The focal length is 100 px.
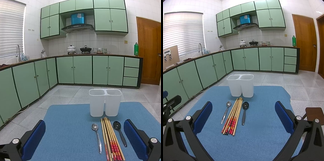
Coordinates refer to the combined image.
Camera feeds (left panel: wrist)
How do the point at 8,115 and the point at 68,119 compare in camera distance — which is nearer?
the point at 68,119

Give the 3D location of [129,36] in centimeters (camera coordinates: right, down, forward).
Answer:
(131.8, -124.7, 223.9)

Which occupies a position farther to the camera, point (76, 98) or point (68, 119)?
point (76, 98)

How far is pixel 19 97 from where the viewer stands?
4.263 feet

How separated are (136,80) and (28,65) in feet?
7.525

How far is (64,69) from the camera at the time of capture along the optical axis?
2447mm

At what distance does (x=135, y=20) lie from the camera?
2.030 m

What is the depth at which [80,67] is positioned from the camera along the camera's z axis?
2.326 metres

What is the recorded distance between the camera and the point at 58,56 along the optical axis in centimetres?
239.6

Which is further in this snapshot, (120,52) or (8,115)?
(120,52)

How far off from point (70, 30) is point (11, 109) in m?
2.332

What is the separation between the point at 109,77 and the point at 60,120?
1.954 m

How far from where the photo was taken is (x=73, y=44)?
272.2 cm

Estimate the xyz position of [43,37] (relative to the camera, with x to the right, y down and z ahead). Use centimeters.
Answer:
(-104.9, -125.8, 243.2)

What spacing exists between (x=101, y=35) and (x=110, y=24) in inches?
21.36

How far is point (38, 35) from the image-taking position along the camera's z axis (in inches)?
93.21

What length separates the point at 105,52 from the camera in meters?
2.188
